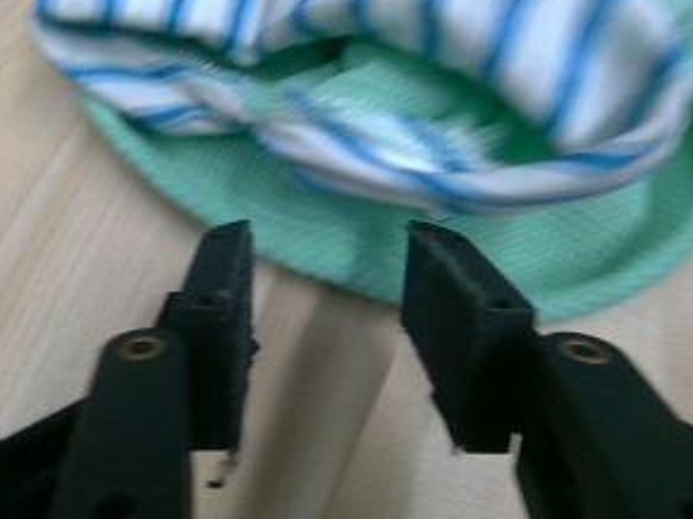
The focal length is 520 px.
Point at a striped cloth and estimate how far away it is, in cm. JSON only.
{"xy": [536, 17], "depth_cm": 10.1}
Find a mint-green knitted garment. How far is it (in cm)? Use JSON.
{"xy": [581, 252], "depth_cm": 12.4}
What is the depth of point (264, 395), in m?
0.116
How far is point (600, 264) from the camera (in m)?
0.123
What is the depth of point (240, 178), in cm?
12.6
